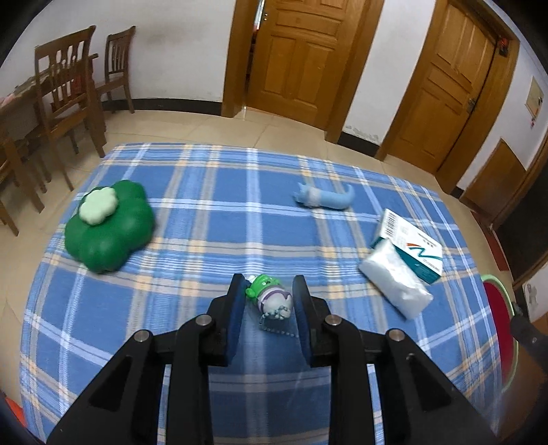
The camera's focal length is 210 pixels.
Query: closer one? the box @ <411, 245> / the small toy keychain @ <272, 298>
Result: small toy keychain
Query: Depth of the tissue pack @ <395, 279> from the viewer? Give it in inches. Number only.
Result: 5.7
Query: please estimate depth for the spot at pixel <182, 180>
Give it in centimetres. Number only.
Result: 20.9
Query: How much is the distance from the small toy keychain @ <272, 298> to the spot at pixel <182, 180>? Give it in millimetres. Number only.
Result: 163
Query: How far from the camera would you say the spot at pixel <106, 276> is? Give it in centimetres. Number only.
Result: 12.7
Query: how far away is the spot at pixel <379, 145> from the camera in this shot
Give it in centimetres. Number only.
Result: 147.1
